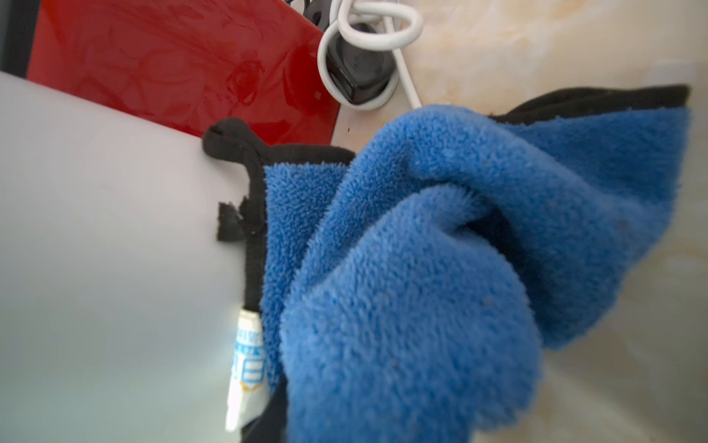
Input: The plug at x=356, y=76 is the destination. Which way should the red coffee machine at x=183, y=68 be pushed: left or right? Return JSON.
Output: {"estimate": "right"}
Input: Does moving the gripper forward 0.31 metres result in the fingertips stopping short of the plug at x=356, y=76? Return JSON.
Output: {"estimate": false}
